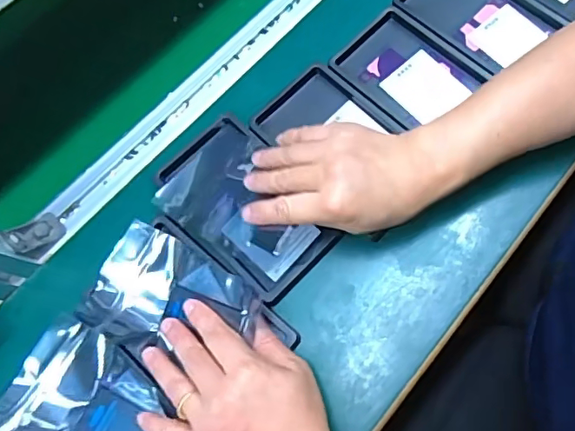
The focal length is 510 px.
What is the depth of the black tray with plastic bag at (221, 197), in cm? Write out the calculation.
Edge pixels: (185, 151), (307, 272)
Actual span ~ 14.9 cm
Apparent span = sqrt((307 - 185)**2 + (272 - 151)**2) = 172 px
Distance from the camera = focal length * actual span / apparent span = 510 * 14.9 / 172 = 44.2 cm
